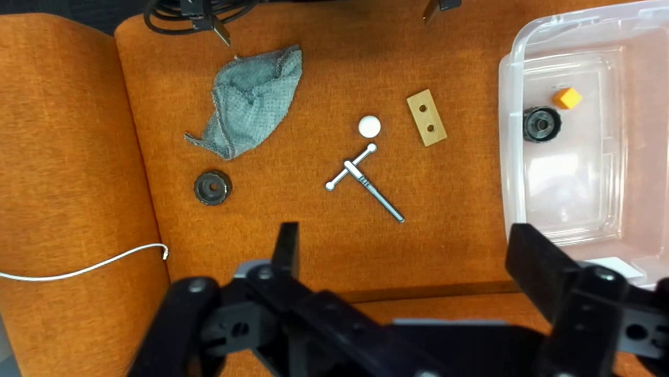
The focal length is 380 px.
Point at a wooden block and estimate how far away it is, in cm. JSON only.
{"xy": [427, 117], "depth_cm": 65.3}
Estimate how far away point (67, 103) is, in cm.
56.2
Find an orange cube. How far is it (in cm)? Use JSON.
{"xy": [567, 98], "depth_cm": 61.9}
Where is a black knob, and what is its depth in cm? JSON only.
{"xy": [542, 123], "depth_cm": 63.2}
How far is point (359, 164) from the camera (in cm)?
68.0
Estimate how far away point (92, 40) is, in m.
0.605
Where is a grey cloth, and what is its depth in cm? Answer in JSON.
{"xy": [255, 100], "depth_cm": 63.2}
